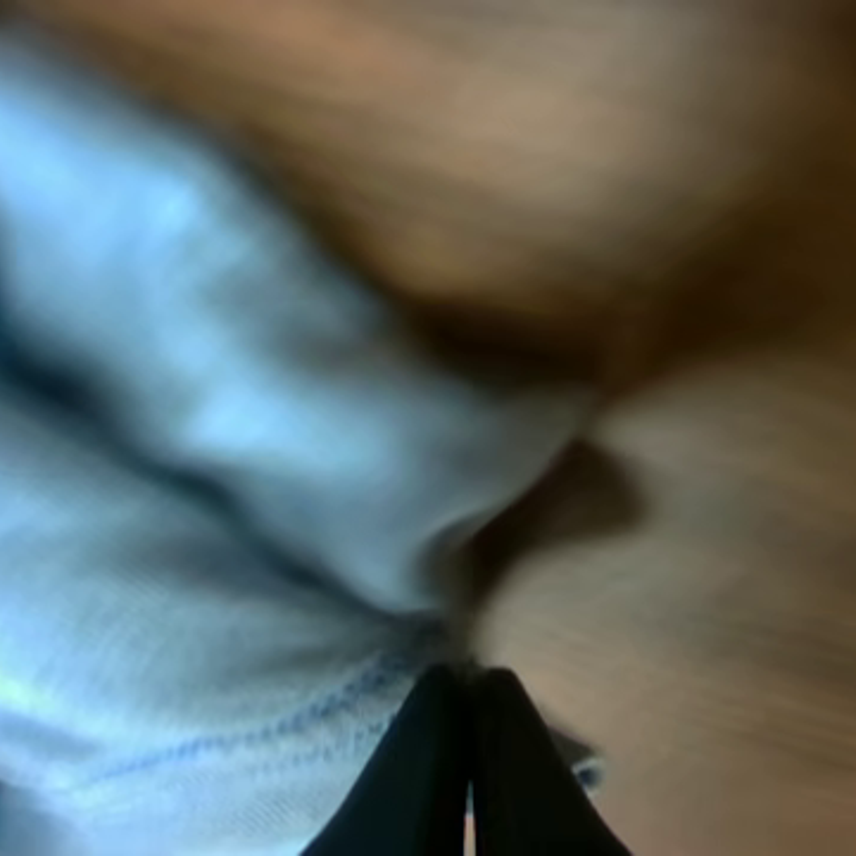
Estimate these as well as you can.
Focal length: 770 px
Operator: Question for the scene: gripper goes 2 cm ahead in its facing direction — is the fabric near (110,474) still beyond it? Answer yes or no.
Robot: yes
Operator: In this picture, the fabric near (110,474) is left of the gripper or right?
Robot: left
